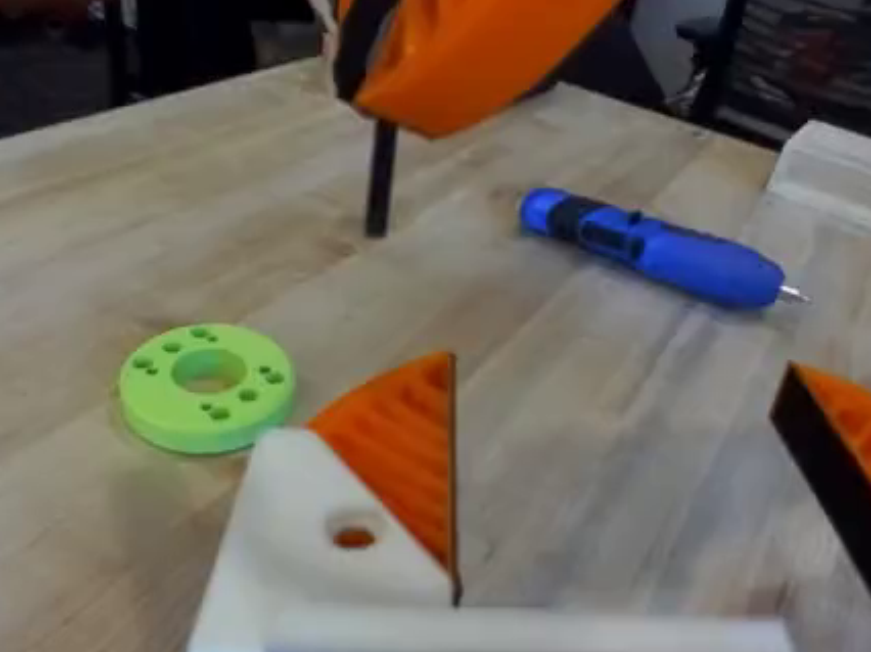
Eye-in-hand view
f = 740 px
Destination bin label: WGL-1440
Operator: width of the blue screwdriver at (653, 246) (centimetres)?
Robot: 4.6
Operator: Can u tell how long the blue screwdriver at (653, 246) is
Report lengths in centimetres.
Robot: 22.1
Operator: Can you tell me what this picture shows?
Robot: A wooden tabletop holds a green ring-shaped disc with holes and a blue screwdriver, with orange, black and white gripper parts in the foreground and another orange and black piece reaching in from the top.
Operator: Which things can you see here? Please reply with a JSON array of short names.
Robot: ["green disc with holes", "blue screwdriver", "wooden table", "orange and white gripper parts", "orange and black piece at the top", "white object at the right edge"]
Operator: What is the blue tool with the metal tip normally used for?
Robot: Driving screws
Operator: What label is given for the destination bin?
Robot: The destination bin's label is WGL-1440.
